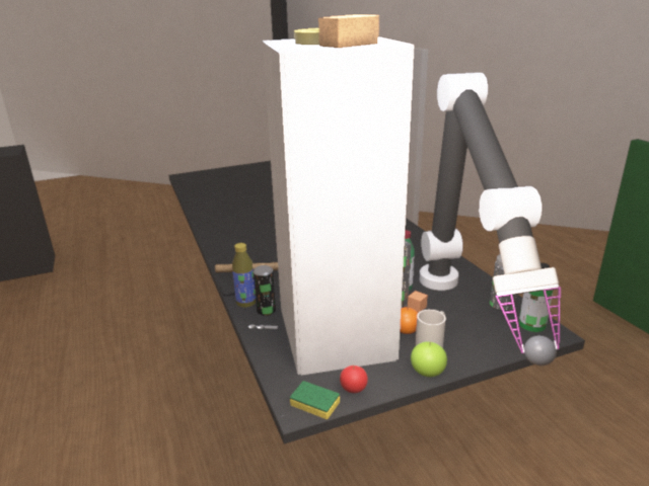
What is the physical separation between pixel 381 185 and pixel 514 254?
0.961 ft

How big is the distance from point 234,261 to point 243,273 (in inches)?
1.64

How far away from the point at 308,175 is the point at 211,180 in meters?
1.574

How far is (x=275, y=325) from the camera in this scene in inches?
53.93

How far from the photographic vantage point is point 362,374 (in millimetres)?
1115

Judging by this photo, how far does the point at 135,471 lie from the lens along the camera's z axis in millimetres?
1870

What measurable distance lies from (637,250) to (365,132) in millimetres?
2122

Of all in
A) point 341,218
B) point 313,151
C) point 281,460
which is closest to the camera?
point 313,151

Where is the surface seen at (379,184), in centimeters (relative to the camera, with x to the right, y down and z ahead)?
(10.9, -11.6, 102.8)

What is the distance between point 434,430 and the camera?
6.654 ft

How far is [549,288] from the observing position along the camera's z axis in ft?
3.337

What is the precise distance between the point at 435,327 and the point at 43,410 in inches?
71.12

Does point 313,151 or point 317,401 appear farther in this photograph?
point 317,401

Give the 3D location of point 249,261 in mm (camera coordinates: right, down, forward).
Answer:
(-205, 51, 1414)

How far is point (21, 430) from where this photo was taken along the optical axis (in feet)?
6.738

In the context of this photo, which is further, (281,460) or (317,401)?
(281,460)

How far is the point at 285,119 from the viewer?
0.937 metres

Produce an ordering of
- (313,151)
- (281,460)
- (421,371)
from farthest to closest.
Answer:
(281,460) → (421,371) → (313,151)

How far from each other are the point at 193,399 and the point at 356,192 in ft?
5.058

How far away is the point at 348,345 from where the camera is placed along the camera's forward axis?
118.2 centimetres

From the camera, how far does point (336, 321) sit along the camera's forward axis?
114.6cm

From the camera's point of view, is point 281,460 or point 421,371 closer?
point 421,371

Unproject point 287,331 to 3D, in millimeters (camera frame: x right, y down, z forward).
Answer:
(-95, 228, 1328)
